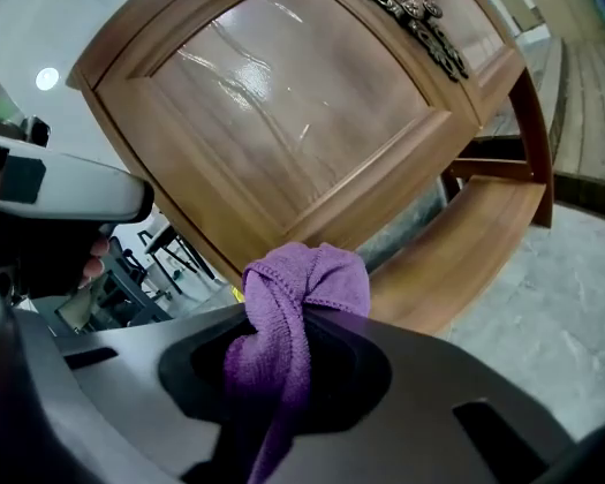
Where along the depth axis is point x=250, y=140, counting from the camera? Reply in plain English.

109 mm, roughly.

Quick one: depth of point x=390, y=148? Reply in plain English.

120 mm or so.

Please report the distance between the lens and point x=239, y=152. Reply in plain English.

111 mm from the camera.

How far is point x=219, y=146 from me, looking through this camera? Reply in plain English.

Looks like 107 mm.

Roughly how far is point x=327, y=141 from point x=128, y=160 in the actual scene? Reply in plain English.

It's about 162 mm.

I want to know how far point x=327, y=141 is from the camera. Reply in plain English.

The depth is 115 mm.

What is the direct line distance between point x=239, y=152 and point x=274, y=179? Reply in plain English.

Somewhere around 33 mm.

